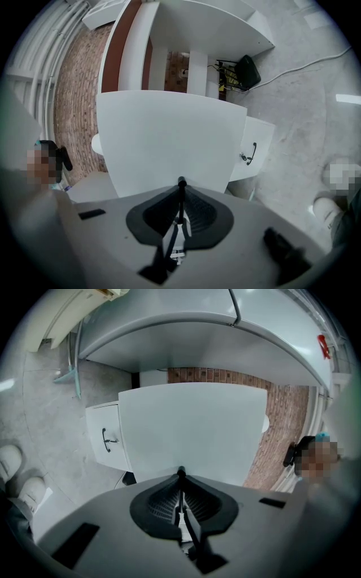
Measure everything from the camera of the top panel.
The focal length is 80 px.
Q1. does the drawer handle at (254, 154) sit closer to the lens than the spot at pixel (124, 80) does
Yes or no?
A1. No

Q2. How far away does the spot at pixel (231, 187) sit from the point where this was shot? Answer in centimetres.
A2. 65.5 centimetres

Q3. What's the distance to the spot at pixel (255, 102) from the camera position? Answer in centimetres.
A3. 44.3 centimetres

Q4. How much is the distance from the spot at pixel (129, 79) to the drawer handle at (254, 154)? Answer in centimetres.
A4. 60.2 centimetres

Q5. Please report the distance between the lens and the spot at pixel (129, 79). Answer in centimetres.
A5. 20.3 centimetres

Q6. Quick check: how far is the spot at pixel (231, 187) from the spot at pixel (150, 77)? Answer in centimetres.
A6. 118.6 centimetres

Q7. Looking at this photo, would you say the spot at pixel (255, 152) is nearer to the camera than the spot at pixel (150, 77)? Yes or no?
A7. Yes

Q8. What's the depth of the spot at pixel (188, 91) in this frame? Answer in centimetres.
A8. 60.7 centimetres

